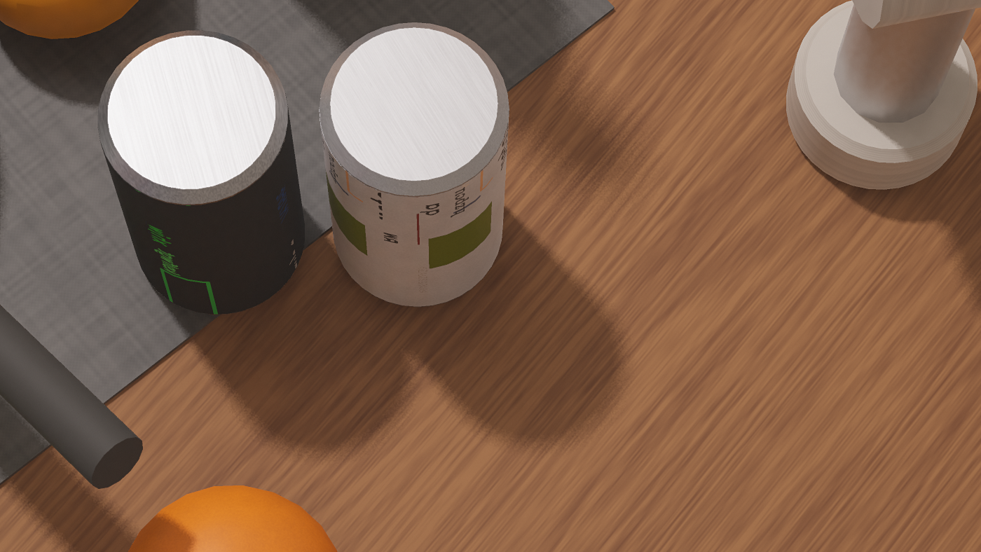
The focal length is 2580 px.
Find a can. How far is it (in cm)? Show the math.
Pixel: (415, 162)
Endpoints: (326, 173), (506, 155)
Apparent span = sqrt((506 - 326)^2 + (173 - 155)^2) = 181 px
True span: about 6.5 cm
Depth = focal length * true span / apparent span = 2580 * 6.5 / 181 = 92.7 cm
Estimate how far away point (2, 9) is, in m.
0.991
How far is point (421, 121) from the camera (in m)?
0.891
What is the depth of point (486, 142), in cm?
88.9
